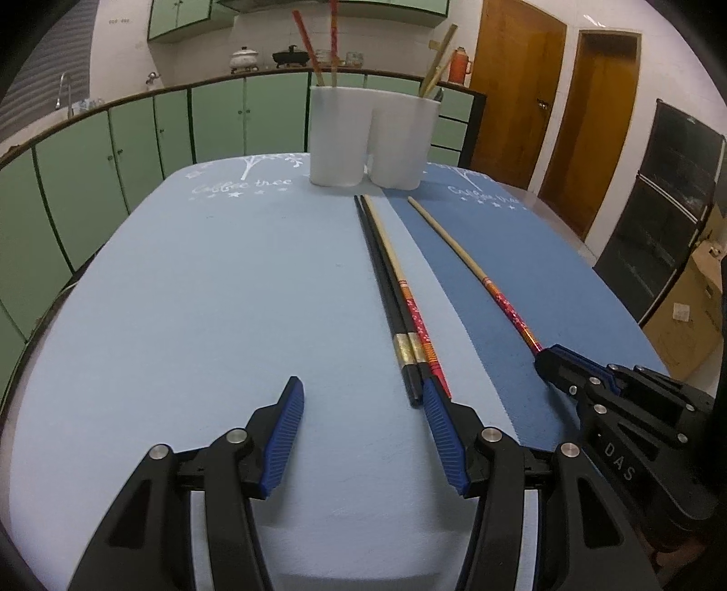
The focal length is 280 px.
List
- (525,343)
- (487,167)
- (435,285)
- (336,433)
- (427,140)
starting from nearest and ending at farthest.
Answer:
(336,433), (525,343), (435,285), (427,140), (487,167)

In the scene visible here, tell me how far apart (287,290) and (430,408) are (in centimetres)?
11.3

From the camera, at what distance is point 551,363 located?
13.7 centimetres

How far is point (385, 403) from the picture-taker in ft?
0.416

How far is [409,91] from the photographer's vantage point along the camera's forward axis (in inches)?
54.58

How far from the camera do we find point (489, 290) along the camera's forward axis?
0.196 metres

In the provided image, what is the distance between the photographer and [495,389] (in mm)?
136

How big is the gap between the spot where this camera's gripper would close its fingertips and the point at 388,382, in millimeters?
14

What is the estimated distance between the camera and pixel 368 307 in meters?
0.171

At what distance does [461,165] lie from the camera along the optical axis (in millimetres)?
1748

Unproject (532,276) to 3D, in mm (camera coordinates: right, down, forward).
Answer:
(157, -31, 223)

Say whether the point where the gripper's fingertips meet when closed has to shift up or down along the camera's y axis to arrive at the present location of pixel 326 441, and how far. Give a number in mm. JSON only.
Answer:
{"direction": "down", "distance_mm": 22}

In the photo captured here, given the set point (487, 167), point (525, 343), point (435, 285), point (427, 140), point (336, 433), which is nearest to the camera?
point (336, 433)

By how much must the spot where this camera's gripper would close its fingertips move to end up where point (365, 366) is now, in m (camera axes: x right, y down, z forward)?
(0.001, -0.005, 0.010)

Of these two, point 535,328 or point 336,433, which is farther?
point 535,328

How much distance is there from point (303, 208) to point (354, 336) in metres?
0.164

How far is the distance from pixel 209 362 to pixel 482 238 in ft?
0.854

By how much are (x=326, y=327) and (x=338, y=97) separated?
9.39 inches

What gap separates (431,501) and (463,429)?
4.5 cm

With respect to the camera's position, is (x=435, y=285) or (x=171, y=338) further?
(x=435, y=285)

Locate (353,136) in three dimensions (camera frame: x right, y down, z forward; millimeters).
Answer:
(-10, -191, 265)

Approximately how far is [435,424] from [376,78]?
1960 mm

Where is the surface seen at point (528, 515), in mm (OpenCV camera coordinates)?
(76, 95, 84)

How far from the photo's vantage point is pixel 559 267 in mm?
245

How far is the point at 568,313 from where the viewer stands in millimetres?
192

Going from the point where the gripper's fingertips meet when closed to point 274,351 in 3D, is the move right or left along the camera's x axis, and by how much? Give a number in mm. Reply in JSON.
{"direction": "left", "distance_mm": 46}

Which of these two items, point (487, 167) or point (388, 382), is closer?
point (388, 382)
